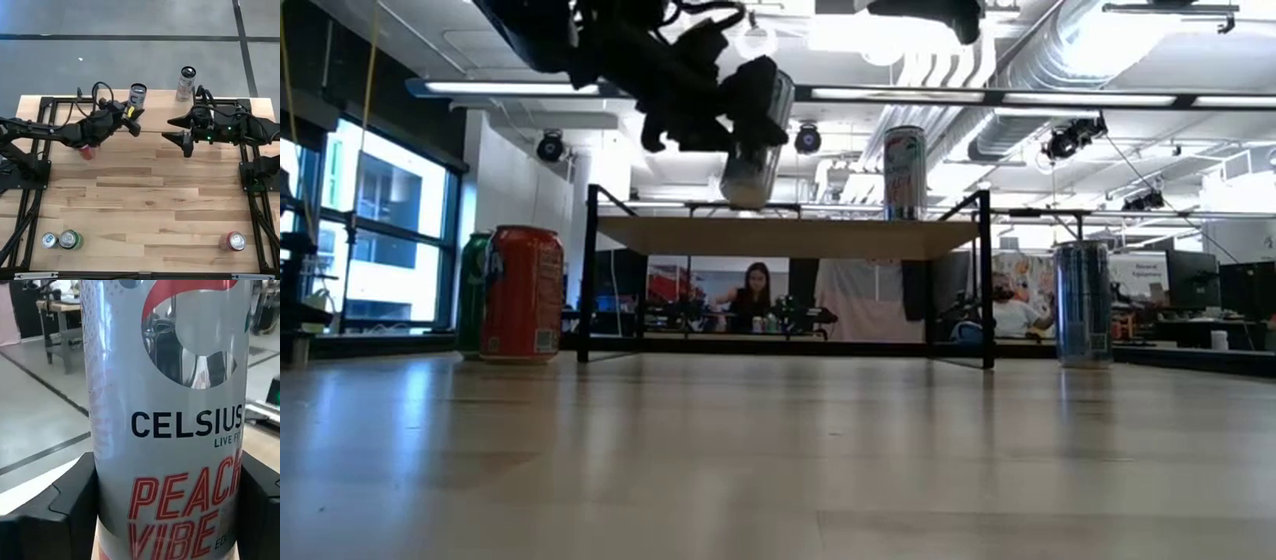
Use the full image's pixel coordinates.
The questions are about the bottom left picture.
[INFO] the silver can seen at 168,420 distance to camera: 7 centimetres.
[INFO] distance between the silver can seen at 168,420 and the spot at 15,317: 495 centimetres.
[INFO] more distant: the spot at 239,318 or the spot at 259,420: The spot at 259,420.
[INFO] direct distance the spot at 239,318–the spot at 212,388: 2 centimetres.
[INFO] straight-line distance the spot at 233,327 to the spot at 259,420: 59 centimetres.
